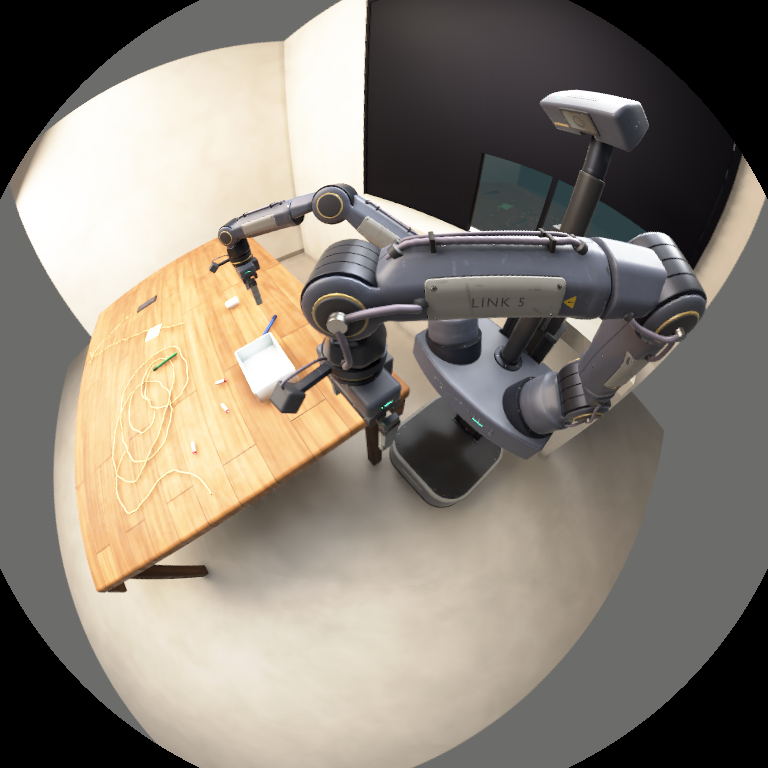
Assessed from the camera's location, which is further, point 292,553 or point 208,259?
point 208,259

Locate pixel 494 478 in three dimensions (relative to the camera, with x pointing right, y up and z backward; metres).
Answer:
(0.636, -0.544, -1.316)

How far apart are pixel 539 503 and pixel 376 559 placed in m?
0.984

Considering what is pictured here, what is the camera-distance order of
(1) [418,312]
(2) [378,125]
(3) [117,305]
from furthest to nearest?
(3) [117,305] > (2) [378,125] > (1) [418,312]

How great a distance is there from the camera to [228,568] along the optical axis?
957 mm

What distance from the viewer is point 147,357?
799 millimetres

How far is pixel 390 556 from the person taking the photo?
108.2 centimetres

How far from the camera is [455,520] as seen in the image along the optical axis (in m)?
1.188

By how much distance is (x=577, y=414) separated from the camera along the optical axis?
0.397 m

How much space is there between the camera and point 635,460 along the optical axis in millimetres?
1310

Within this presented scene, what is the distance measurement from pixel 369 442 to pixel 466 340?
655mm

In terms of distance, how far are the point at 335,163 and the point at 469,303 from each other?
6.663ft

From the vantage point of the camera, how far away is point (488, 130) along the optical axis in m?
0.586

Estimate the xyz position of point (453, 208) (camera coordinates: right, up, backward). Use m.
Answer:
(0.326, 0.823, -0.979)

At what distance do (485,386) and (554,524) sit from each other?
48.57 inches

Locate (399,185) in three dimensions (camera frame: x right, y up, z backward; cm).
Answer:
(8.5, 109.0, -111.5)

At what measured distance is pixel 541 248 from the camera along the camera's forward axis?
13.7 cm

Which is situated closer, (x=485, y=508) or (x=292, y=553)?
(x=292, y=553)

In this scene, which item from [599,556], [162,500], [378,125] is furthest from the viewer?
[599,556]

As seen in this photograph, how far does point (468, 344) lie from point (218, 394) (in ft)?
2.529

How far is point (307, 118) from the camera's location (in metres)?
1.206

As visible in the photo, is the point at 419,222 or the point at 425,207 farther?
the point at 425,207

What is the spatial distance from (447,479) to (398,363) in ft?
2.977
